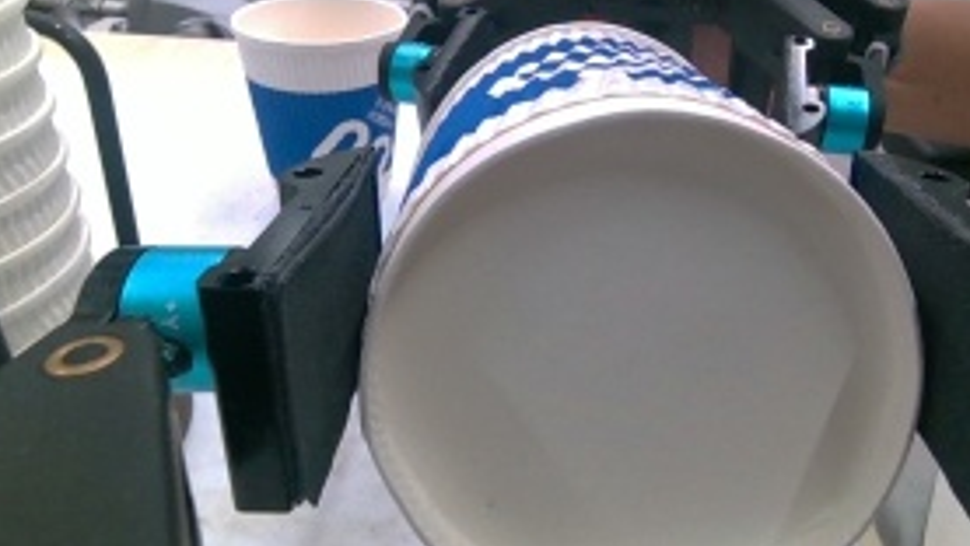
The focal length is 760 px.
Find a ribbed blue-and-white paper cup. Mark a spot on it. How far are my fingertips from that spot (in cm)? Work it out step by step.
Where the fingertips would meet: pixel (608, 245), depth ≈ 11.4 cm
Ribbed blue-and-white paper cup: pixel (642, 348), depth ≈ 8.3 cm
Ahead = object depth − fingertip depth = 8.3 − 11.4 = -3.1 cm
Right of the fingertips ≈ 0.1 cm
Down from the fingertips ≈ 0.9 cm
Straight-line distance = √(ahead² + right² + down²) = √((-3.1)² + 0.1² + 0.9²) = 3.2 cm
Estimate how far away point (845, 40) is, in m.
0.18
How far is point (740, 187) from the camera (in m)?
0.08
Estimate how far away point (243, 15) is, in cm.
34.7
